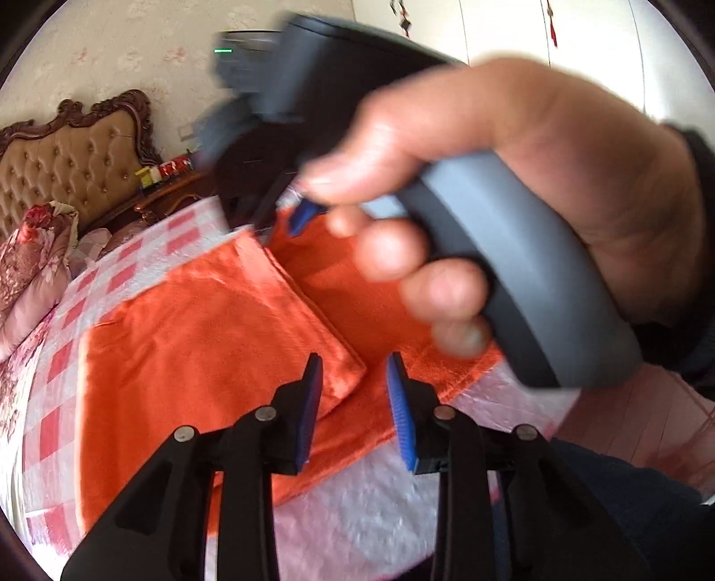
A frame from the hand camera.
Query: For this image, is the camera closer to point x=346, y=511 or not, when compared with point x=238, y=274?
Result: Yes.
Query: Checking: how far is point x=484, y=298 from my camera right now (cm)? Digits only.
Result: 6.9
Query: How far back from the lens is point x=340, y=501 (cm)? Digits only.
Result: 9.9
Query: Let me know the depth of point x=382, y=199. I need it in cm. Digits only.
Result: 8.8
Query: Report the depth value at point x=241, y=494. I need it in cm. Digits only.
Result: 4.6
